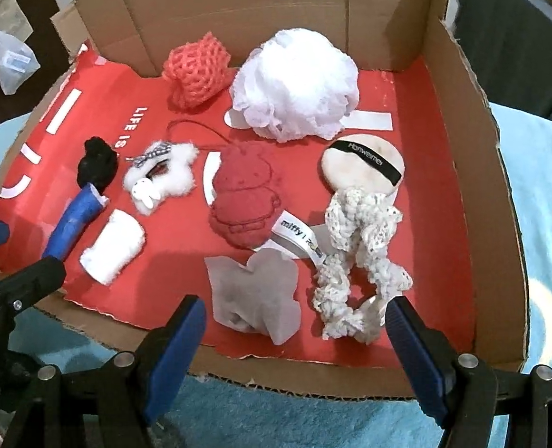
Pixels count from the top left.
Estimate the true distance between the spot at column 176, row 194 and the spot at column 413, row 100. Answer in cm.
about 19.7 cm
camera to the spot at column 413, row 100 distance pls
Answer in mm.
about 206 mm
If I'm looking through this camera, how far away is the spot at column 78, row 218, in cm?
about 18.6 cm
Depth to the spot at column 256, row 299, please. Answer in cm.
about 13.9 cm
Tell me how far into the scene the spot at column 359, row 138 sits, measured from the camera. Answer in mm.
about 189 mm
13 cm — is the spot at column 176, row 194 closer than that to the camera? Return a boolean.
false
